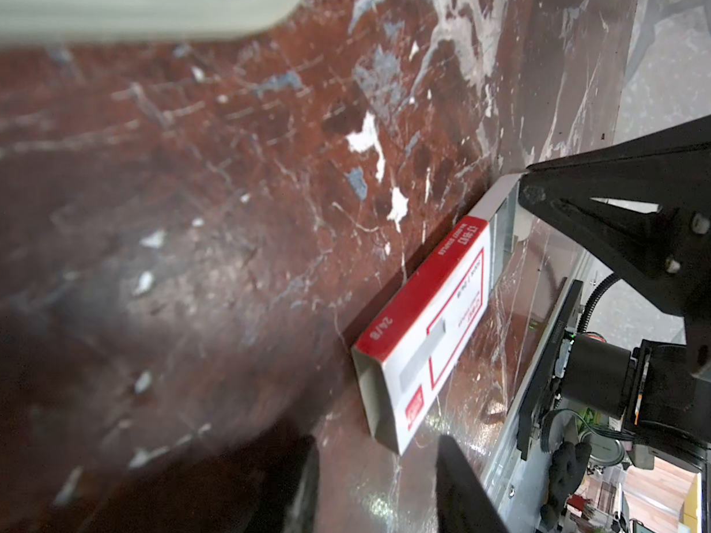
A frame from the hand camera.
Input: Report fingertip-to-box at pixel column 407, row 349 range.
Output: The fingertips are 2.7cm from the box at pixel column 407, row 349.
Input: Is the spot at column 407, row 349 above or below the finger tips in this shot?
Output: In the shot, the spot at column 407, row 349 is above the finger tips.
